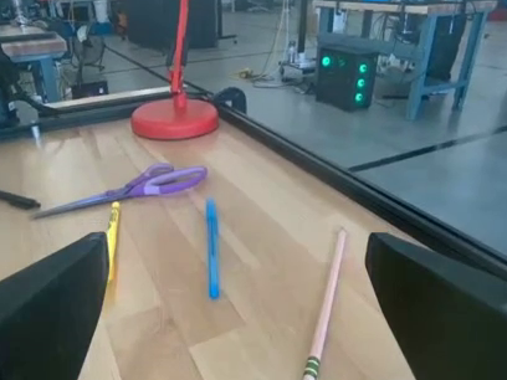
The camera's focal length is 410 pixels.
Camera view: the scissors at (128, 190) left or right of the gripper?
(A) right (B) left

B

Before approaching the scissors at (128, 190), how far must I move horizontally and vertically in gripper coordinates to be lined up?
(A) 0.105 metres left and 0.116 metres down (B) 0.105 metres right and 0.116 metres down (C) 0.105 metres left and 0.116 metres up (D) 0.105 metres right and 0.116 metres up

A

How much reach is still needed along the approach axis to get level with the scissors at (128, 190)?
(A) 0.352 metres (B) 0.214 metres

A

